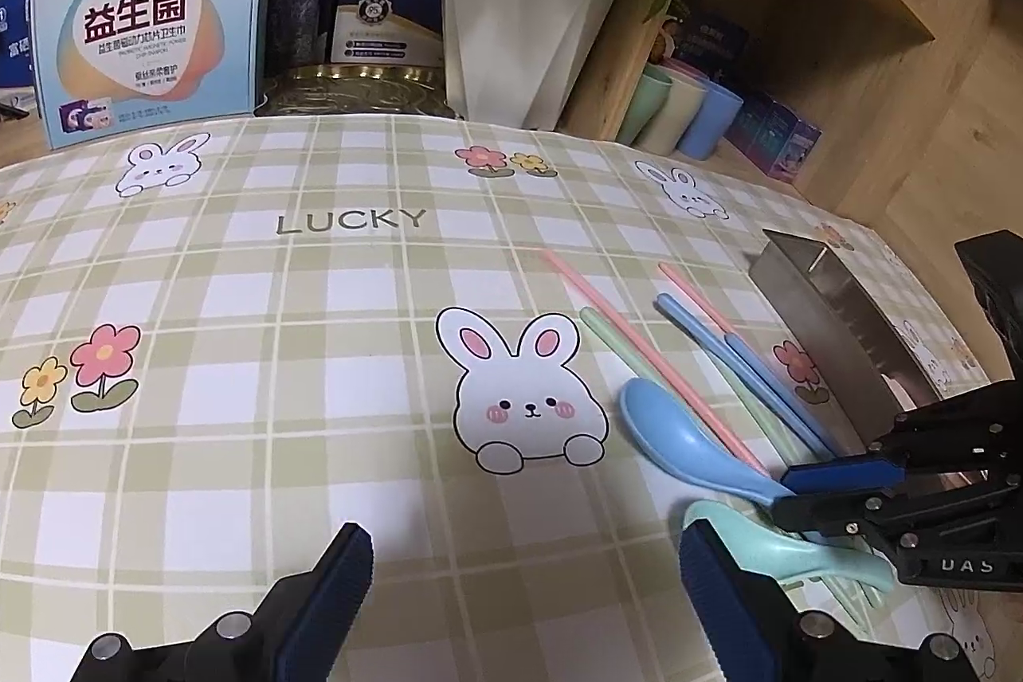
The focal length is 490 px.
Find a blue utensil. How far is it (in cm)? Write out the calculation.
Pixel: (656, 421)
Opposite edges: (676, 478), (708, 438)
Size in the image = √((708 - 676)² + (478 - 438)²) = 51 px
Actual size ≈ 2.3 cm
Distance from the camera = focal length · actual size / size in the image = 490 · 2.3 / 51 = 22.1 cm
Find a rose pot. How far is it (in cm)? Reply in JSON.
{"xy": [515, 40], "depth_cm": 35.2}
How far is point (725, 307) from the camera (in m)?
0.314
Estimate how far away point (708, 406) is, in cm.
24.9
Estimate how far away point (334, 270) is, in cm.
23.9
